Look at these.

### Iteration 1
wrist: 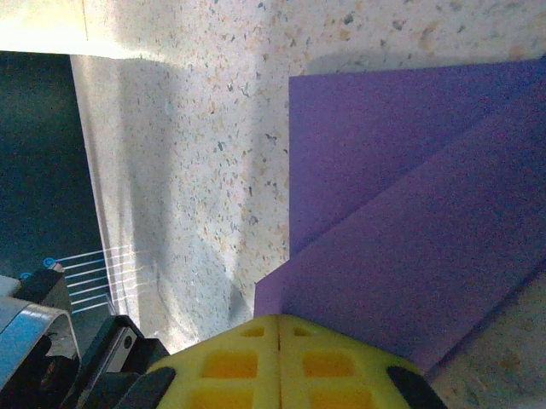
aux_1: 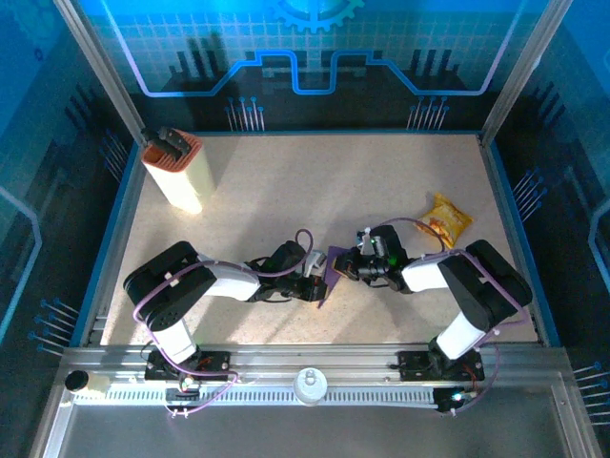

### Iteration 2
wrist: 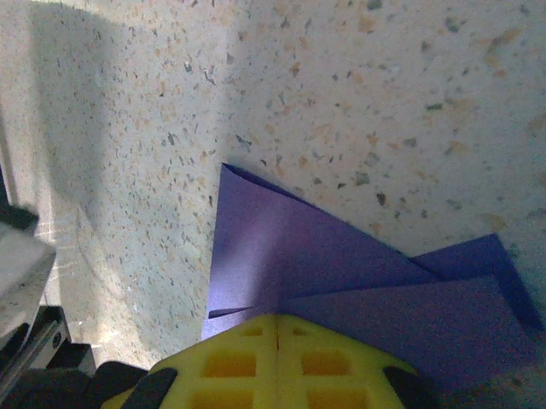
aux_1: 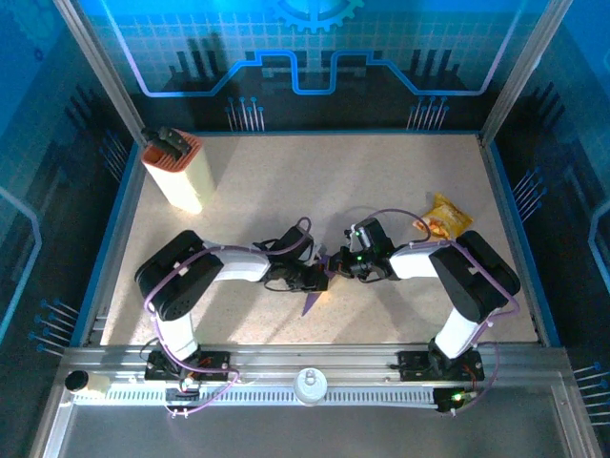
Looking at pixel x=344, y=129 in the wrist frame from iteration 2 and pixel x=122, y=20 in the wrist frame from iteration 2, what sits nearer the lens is pixel x=344, y=129 in the wrist frame from iteration 2.
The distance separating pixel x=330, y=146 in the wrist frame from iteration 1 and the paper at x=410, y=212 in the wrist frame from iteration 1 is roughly 3.0 cm.
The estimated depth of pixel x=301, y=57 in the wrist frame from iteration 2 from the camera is 7.3 cm.
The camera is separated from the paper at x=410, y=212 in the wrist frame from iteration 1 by 6.7 cm.
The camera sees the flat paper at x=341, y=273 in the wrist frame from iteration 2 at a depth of 7.5 cm.
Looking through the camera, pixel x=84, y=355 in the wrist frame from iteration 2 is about 14.2 cm away.
